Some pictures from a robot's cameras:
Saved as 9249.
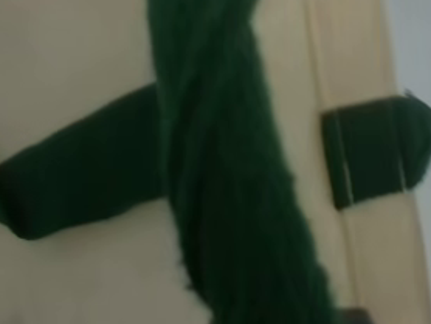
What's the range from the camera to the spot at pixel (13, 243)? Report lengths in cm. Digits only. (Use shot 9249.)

46.4

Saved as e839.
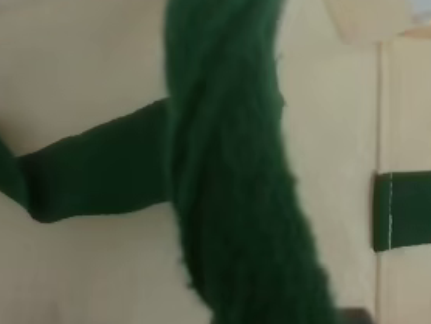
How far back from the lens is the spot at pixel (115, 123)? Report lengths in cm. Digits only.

46.1

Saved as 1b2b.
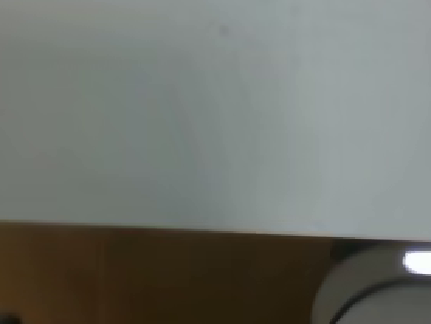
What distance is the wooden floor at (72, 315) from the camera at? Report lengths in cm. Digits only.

30.4

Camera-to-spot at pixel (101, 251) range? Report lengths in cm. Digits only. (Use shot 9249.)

45.0

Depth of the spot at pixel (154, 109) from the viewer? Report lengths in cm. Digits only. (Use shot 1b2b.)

29.0

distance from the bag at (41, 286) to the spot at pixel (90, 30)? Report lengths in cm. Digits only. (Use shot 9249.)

12.6

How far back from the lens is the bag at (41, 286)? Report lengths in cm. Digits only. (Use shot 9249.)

45.8

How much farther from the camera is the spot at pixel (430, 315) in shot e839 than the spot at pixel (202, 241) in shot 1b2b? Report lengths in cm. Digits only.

20.6

